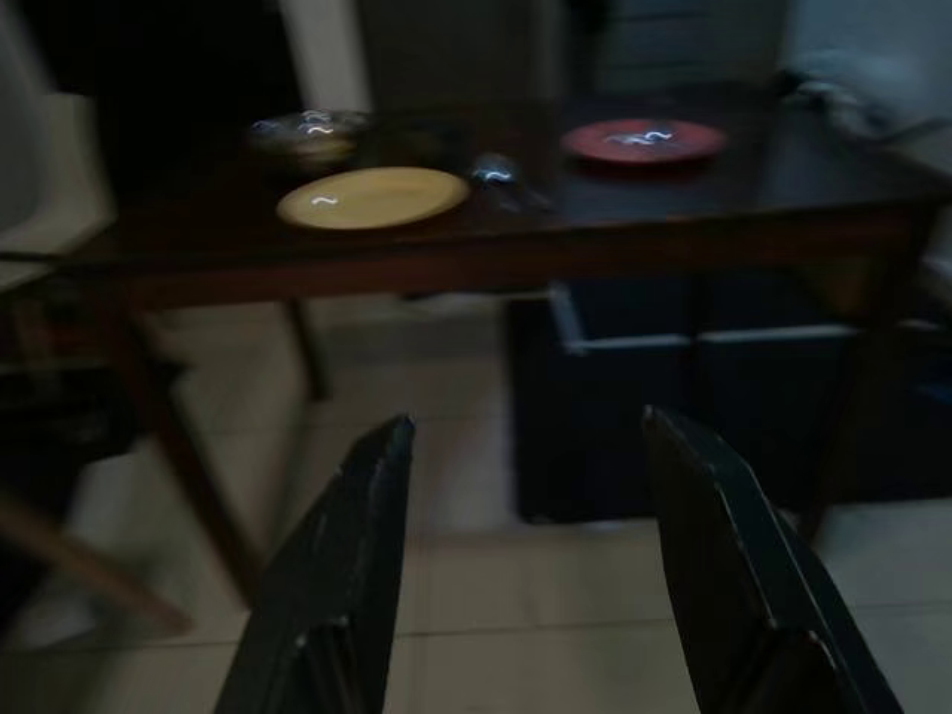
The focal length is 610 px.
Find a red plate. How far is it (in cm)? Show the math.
Location: (695, 140)
Endpoints: (563, 142), (725, 142)
Span in pixels = 725 - 563 = 162 px
Physical span ~ 22.0 cm
Distance from the camera = focal length * physical span / span in pixels = 610 * 22.0 / 162 = 82.8 cm
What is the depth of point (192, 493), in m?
0.860
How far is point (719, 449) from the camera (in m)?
0.086
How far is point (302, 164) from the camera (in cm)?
83.6
